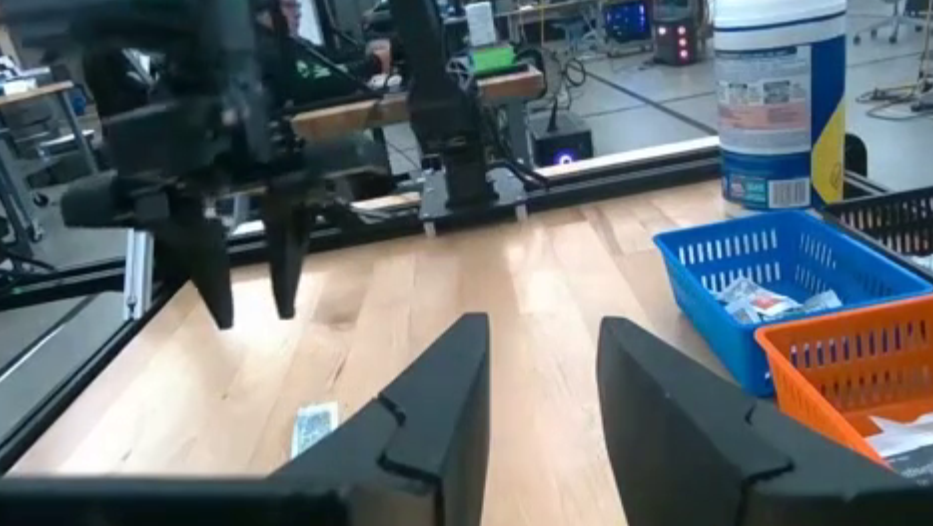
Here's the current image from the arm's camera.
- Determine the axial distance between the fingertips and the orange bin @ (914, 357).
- About 8.8 inches.
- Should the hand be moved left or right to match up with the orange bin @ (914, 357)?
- Right.
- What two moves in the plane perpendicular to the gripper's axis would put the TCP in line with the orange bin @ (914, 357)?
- Right: 9.1 inches / down: 5.0 inches.
